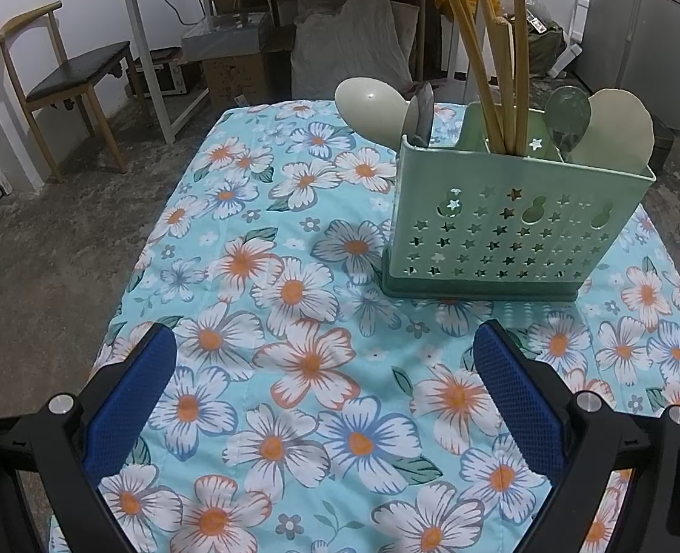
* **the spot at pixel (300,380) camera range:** 0.250 meters
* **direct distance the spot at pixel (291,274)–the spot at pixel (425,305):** 0.107 meters
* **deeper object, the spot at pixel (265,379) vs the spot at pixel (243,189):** the spot at pixel (243,189)
